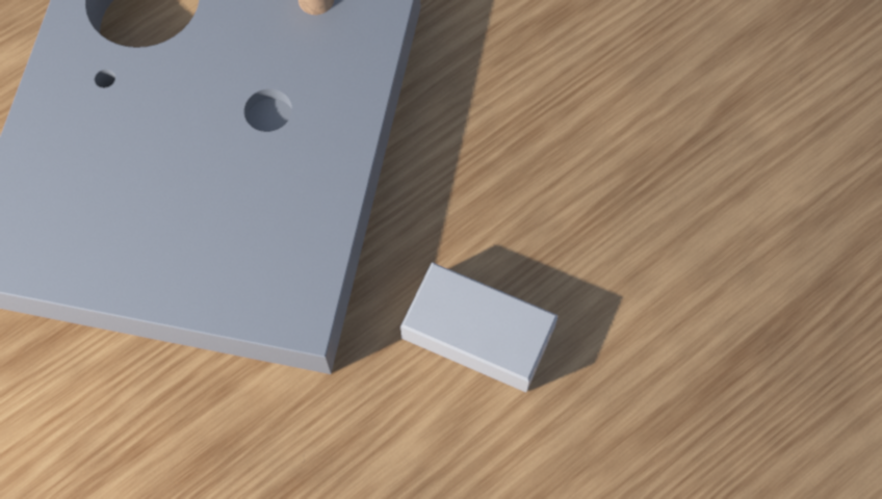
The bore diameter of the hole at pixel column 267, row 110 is 2.2 cm.
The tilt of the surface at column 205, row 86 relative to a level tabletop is 0°.
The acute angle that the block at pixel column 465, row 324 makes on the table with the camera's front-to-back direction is 65°.
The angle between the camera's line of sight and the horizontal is 69°.
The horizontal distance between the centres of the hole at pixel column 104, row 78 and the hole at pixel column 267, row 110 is 7.8 cm.
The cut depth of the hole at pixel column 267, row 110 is 0.9 cm.
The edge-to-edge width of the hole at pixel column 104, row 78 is 1.0 cm.
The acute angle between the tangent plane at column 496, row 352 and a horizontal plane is 0°.
